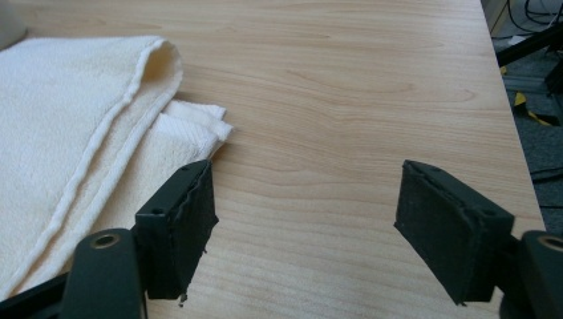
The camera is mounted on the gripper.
**Question:** Which lies at the greater depth: the surface at 461,217 or the surface at 395,45?
**Answer:** surface at 395,45

**Question:** Distance from camera: which is greater, the surface at 268,156 or the surface at 126,197?
**Answer:** surface at 268,156

**Question:** Is it the surface at 145,193 or the surface at 460,75 that's closer to the camera?
**Answer:** surface at 145,193

**Question:** distance camera the surface at 477,297
(in centimetres) Digits only.
**Answer:** 6.9

**Question:** How far is the surface at 268,156 located from the surface at 145,193 in centimetres? Digits only.
**Answer:** 7.5

